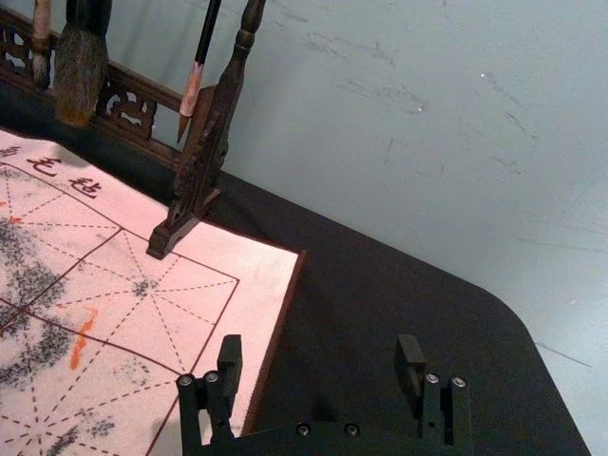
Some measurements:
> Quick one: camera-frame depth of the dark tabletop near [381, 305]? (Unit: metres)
0.345 metres.
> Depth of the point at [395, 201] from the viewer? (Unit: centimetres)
42.4 centimetres.
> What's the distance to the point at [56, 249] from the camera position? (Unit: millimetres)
247 millimetres.
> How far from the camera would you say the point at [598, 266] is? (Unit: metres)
0.427 metres.
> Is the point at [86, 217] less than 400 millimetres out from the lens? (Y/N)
Y.
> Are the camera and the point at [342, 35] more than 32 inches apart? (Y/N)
N.
